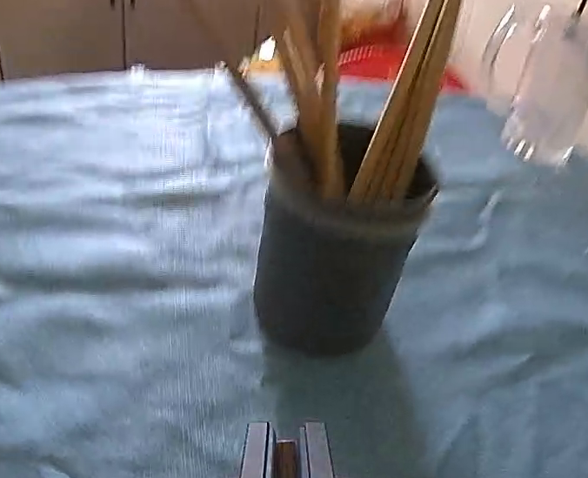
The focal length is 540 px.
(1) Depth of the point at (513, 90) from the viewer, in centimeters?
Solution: The z-distance from the camera to the point at (513, 90) is 52.3 centimeters.
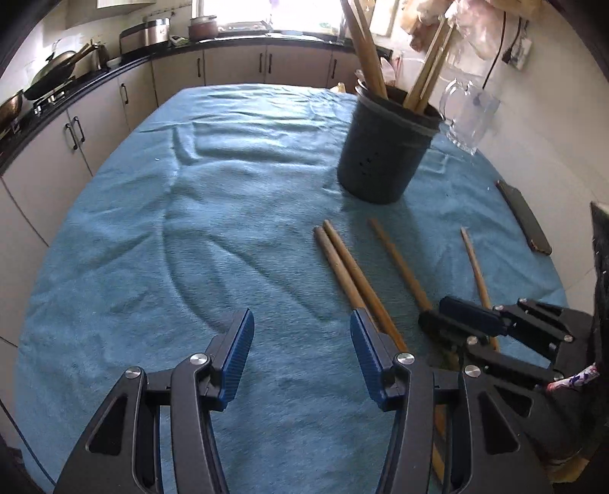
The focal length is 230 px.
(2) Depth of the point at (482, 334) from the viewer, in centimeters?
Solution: The z-distance from the camera to the point at (482, 334) is 10.3 centimeters.
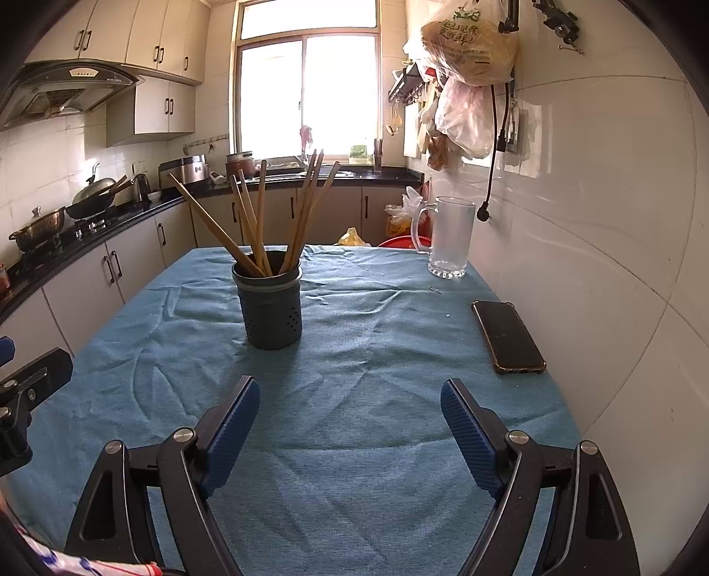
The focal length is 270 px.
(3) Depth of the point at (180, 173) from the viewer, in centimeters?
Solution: The z-distance from the camera to the point at (180, 173) is 130.2 centimeters.
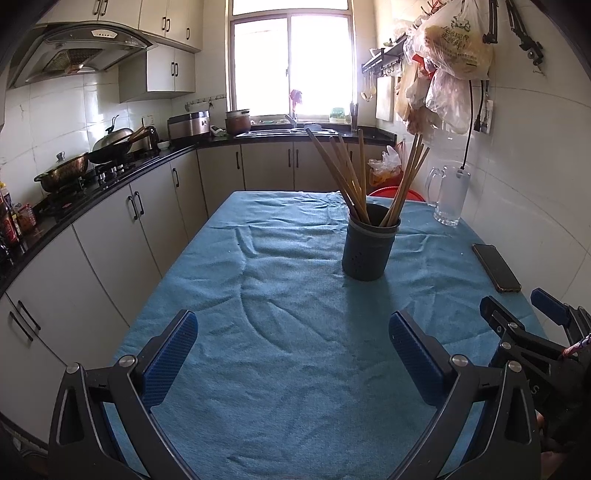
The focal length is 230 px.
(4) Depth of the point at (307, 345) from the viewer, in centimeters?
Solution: The z-distance from the camera to the point at (307, 345) is 25.6 centimeters.
